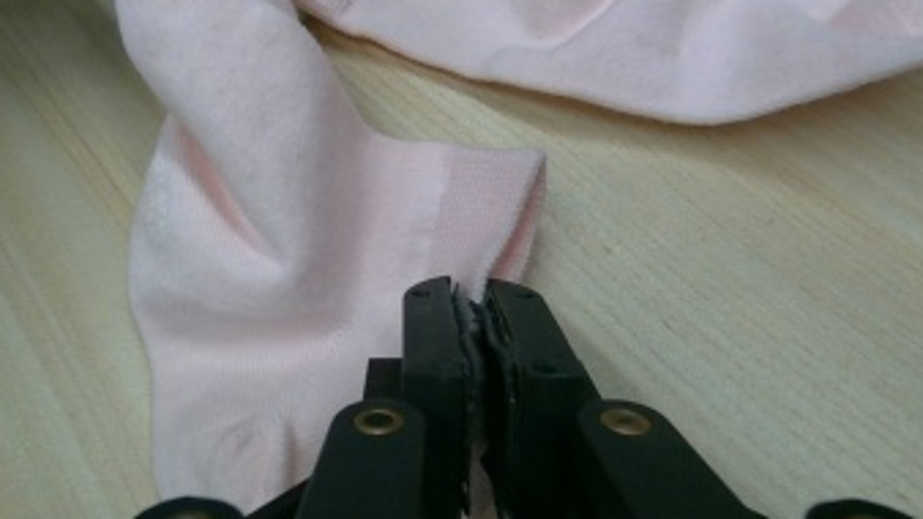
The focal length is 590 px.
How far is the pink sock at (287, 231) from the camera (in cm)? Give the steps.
Physical span ≈ 7.0 cm
Endpoints: (131, 241), (535, 217)
Apparent span = √((535 - 131)² + (241 - 217)²) = 405 px
Distance from the camera = focal length × physical span / apparent span = 590 × 7.0 / 405 = 10.2 cm
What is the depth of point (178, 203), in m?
0.101
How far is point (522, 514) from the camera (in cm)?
7.6
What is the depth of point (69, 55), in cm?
16.8
